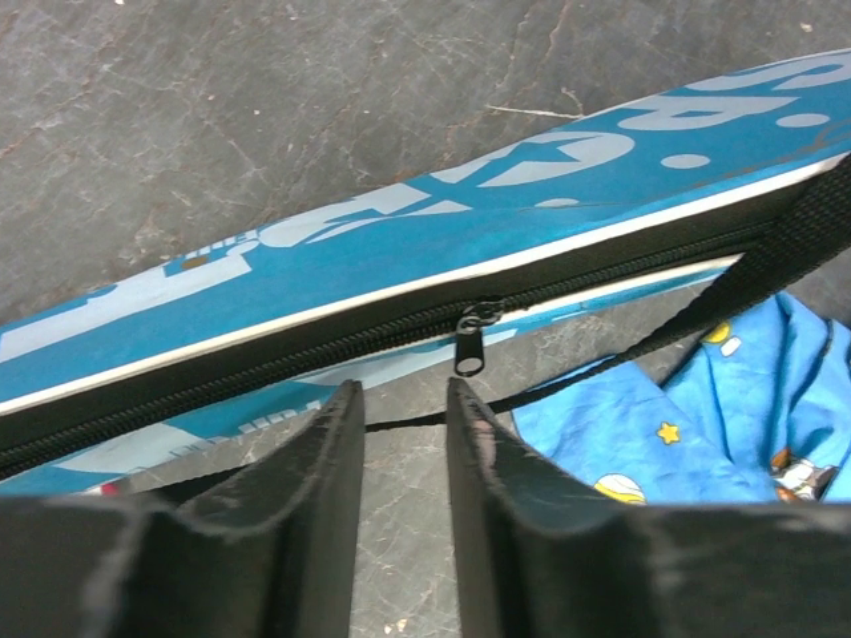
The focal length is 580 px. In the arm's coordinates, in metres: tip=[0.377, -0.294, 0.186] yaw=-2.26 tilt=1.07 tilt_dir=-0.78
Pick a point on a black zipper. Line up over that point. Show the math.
Black zipper: pixel (459, 318)
Where the gripper would land: (353, 410)
Gap right in the picture: about 0.013 m
Gap up in the picture: about 0.019 m
Picture right, in the arm's axes = (cos(yaw), sin(yaw)) = (cos(-2.26), sin(-2.26)) = (-0.636, -0.772)
Picture up, in the arm's axes = (-sin(yaw), cos(yaw)) = (0.772, -0.636)
Move = gap right * picture right + gap up * picture up = 0.013 * (-0.636, -0.772) + 0.019 * (0.772, -0.636) = (0.006, -0.022) m
Goal = tip + move = (0.377, -0.294) + (0.006, -0.022) = (0.383, -0.316) m
Distance to move = sqrt(0.006^2 + (-0.022)^2) = 0.023 m
Already lined up (within 0.02 m)? 0.023 >= 0.02, so no
